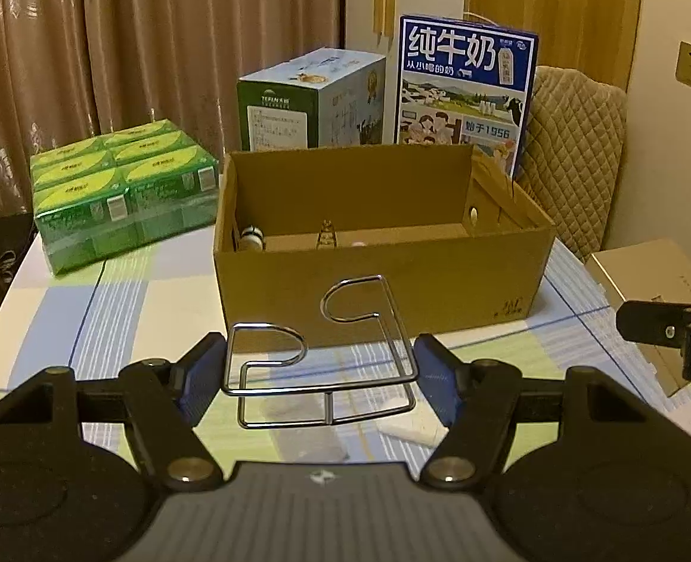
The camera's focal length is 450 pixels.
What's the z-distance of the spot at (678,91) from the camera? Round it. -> The depth is 71 cm.
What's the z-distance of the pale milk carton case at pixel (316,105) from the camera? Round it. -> The depth is 52 cm.
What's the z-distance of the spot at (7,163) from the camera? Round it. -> The depth is 129 cm.
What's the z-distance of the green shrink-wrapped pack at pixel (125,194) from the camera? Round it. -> The depth is 51 cm.
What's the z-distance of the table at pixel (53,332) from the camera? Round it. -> The depth is 44 cm.
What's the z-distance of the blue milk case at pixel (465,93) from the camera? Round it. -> The depth is 65 cm.
